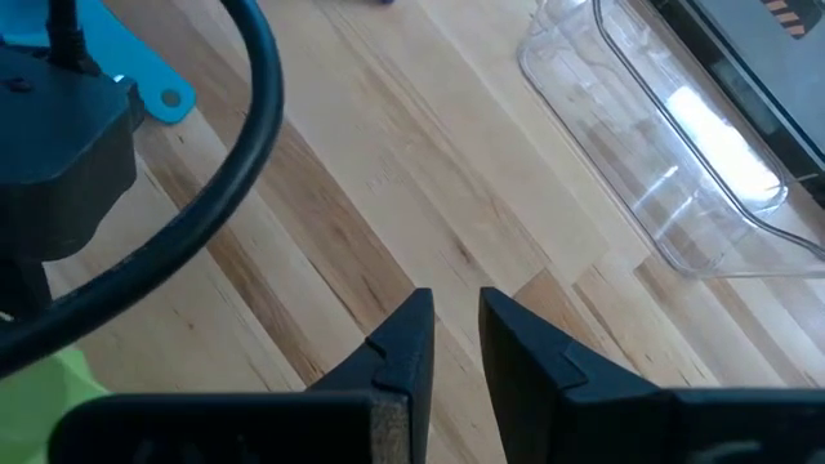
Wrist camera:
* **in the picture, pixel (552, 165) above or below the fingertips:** above
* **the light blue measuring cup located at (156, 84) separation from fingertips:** 9.8 inches
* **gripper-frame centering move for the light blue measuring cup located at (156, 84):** 6.7 inches to the left; 2.0 inches up
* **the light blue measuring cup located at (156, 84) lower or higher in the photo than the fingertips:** higher
